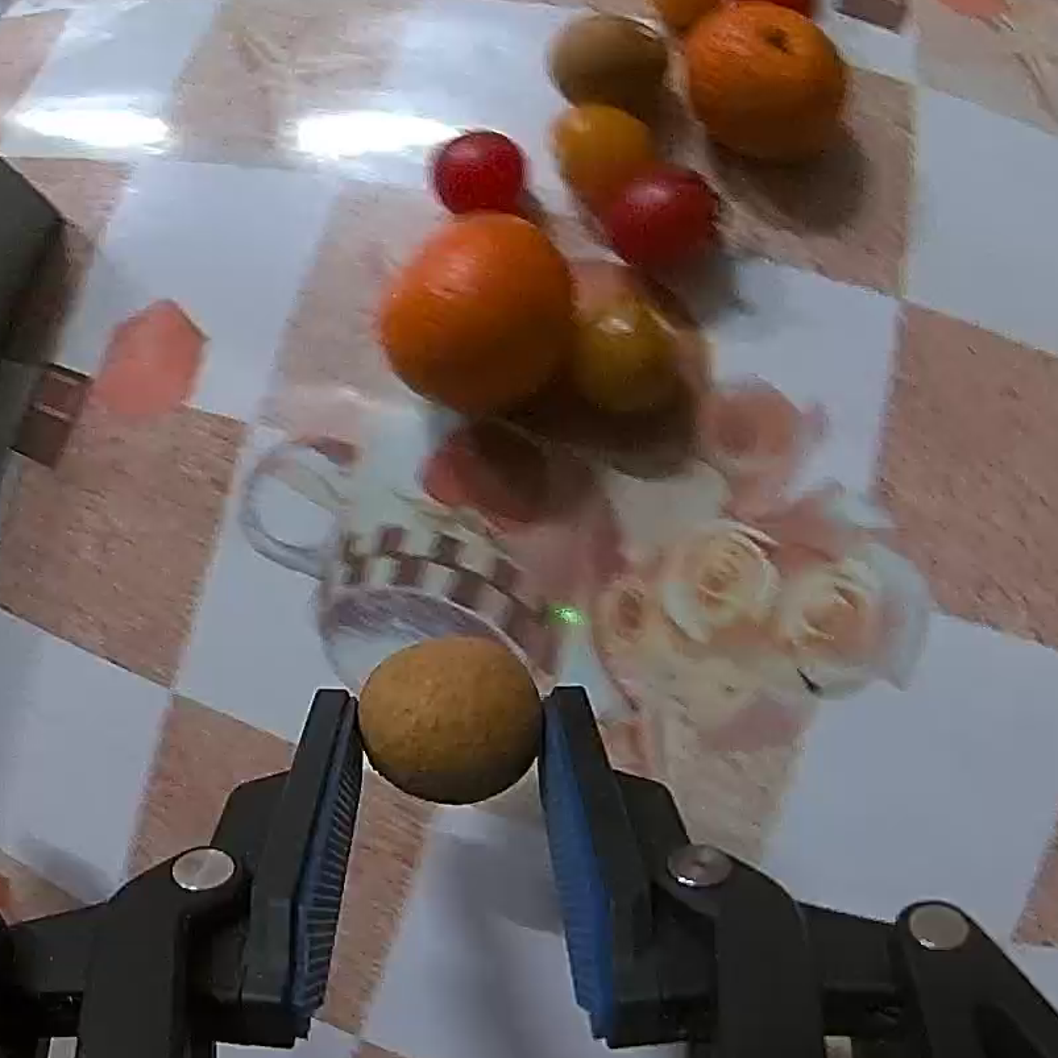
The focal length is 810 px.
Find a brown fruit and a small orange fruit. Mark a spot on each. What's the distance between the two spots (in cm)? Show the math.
Brown fruit: pixel (608, 61), depth ≈ 15.2 cm
Small orange fruit: pixel (476, 323), depth ≈ 13.7 cm
Offset in the image plane ≈ 7.0 cm
Depth offset = 15.2 − 13.7 = 1.5 cm
Distance = √(offset in the image plane² + depth offset²) = √(7.0² + 1.5²) = 7.2 cm
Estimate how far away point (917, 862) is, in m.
0.133
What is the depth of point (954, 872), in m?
0.131
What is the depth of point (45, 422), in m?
0.192
